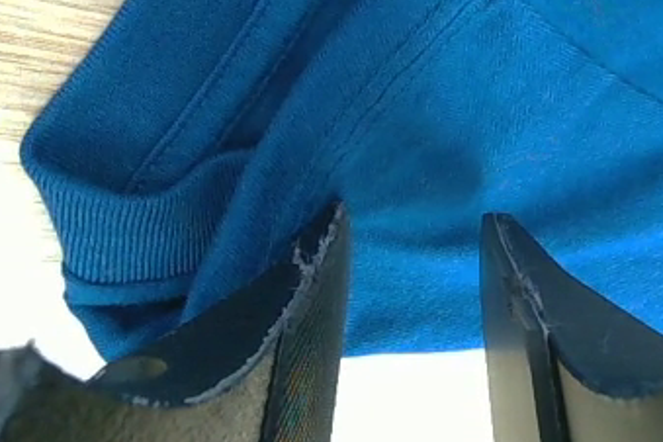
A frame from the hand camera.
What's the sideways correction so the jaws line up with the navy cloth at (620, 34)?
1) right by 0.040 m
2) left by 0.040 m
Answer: 1)
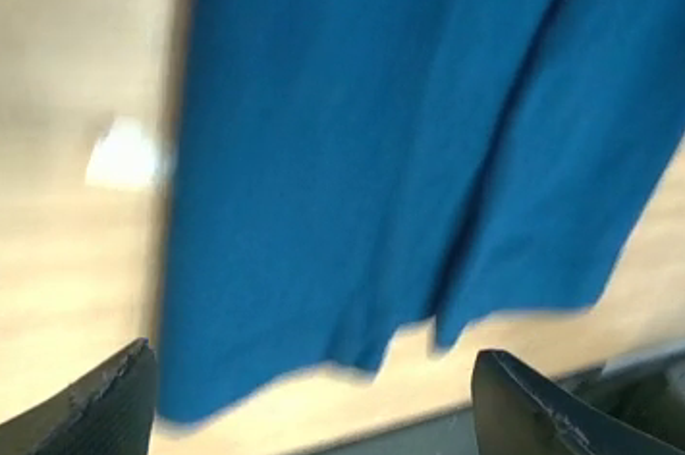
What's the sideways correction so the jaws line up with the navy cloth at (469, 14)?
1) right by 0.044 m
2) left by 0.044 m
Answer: 1)
